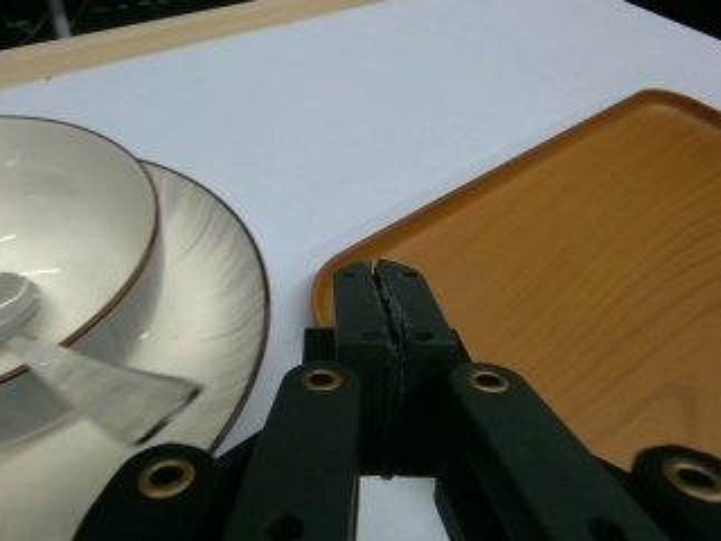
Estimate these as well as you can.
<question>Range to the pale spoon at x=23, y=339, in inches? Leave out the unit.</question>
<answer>6.5</answer>
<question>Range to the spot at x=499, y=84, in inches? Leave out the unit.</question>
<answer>15.9</answer>
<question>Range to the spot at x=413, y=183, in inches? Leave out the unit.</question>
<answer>11.9</answer>
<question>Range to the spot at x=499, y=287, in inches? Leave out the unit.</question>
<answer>9.8</answer>
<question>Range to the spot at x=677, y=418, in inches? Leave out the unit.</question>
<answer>8.4</answer>
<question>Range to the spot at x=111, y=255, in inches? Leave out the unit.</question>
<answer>7.2</answer>
